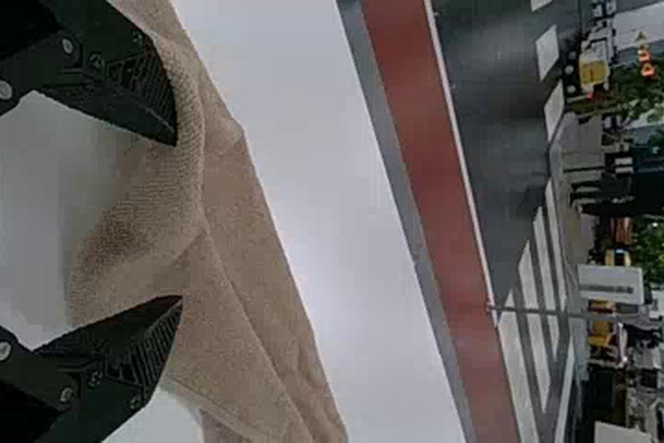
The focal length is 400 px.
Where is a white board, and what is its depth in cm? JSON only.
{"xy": [600, 275], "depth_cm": 646.2}
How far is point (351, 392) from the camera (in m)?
0.46
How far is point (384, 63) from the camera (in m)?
2.17
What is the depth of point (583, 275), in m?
6.59
